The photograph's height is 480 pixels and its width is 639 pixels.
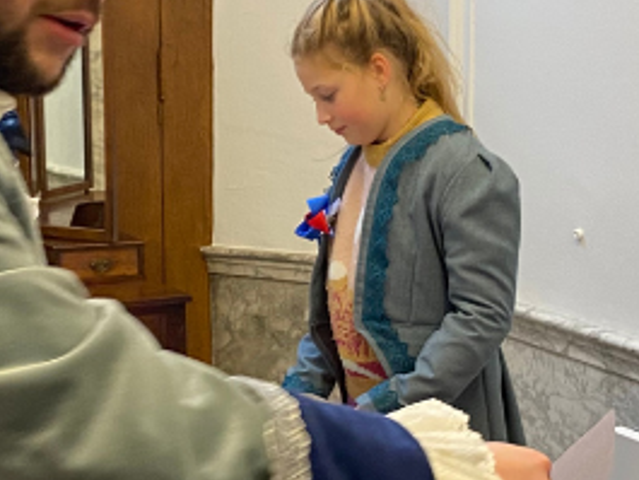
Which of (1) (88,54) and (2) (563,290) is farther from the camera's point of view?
(1) (88,54)

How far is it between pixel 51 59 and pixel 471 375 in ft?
4.83

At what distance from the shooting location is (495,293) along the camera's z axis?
2313mm

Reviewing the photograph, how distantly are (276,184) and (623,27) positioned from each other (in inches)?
52.4

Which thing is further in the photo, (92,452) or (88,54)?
(88,54)

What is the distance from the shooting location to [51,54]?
95 cm

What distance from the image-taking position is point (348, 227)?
2.55 meters

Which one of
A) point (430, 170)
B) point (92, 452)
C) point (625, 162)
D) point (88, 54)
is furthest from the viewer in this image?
point (88, 54)

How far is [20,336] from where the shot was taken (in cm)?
68

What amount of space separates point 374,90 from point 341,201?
0.28 m

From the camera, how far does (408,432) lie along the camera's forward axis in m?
0.82

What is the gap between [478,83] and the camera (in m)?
3.48

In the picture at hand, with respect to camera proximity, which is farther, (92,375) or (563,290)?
(563,290)

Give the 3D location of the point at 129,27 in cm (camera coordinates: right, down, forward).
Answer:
(-57, -63, 392)

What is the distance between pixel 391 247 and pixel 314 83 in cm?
33

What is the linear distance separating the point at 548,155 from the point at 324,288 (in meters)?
0.90

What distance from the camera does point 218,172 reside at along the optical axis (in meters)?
4.08

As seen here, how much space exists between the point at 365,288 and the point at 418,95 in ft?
1.20

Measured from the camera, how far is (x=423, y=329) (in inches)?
93.8

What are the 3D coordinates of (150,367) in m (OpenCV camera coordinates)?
(-0.09, 0.07, 0.71)

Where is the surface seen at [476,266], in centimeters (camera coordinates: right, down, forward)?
(27, 5, 231)

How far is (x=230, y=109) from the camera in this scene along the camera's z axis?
158 inches

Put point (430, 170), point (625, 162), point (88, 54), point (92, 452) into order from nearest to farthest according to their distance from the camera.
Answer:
point (92, 452), point (430, 170), point (625, 162), point (88, 54)
